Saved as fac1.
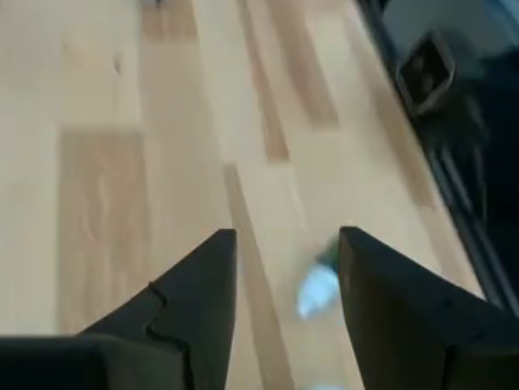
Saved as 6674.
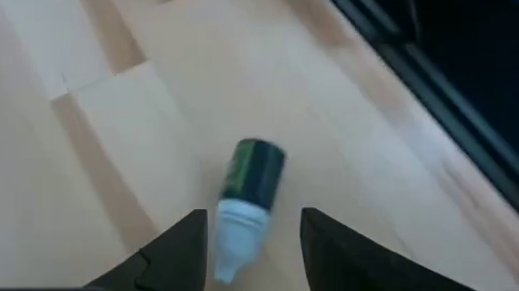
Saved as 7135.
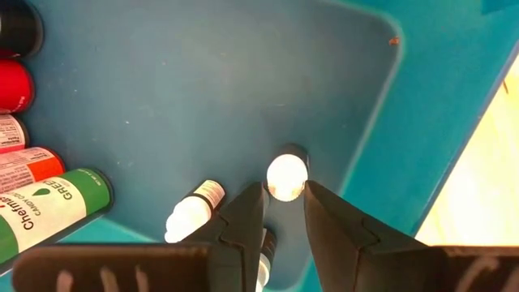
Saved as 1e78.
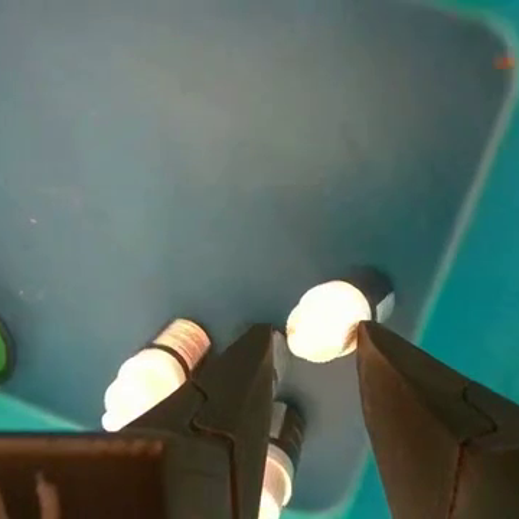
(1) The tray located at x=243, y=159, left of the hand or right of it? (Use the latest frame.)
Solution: Left.
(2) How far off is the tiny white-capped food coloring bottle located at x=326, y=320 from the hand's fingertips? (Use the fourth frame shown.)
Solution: Roughly 0.006 m.
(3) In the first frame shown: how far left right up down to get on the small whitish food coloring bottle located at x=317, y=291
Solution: Right: 0.023 m and down: 0.080 m.
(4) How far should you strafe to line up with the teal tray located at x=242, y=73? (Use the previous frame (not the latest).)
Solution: Left: 0.020 m.
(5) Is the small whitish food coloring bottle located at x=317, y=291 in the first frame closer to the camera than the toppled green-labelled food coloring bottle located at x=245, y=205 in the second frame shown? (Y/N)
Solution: N.
